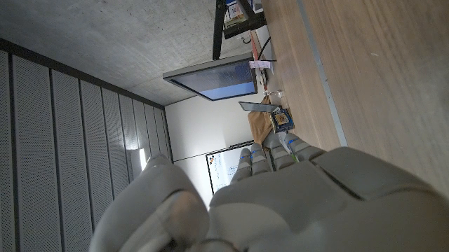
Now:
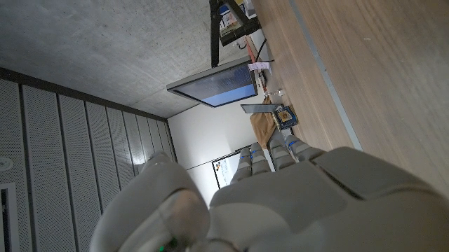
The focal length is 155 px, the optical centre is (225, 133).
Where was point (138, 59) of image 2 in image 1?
[138, 41]
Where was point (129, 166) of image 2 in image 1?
[121, 150]
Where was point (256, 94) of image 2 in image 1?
[256, 92]
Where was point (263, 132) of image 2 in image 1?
[259, 131]
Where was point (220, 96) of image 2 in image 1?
[219, 91]
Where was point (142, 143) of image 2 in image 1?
[136, 130]
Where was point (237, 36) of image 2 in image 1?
[241, 30]
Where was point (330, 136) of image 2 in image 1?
[324, 148]
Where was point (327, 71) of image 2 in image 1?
[328, 81]
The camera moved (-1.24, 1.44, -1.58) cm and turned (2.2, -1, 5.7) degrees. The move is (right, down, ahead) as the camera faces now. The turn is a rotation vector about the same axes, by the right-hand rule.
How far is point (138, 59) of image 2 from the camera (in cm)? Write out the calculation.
Same point in image 1: (138, 41)
Lens distortion: small, but non-square pixels can throw off triangulation
Depth by eye ≈ 132.5 cm
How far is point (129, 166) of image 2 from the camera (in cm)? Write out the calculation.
Same point in image 1: (121, 150)
Lens distortion: small
Without the rotation = (121, 150) rotated by (-2.2, 1, -5.7) degrees = (127, 166)
Disparity in x = 127 - 129 = -2 px, too small to triangulate
Depth by eye ≈ 167.5 cm
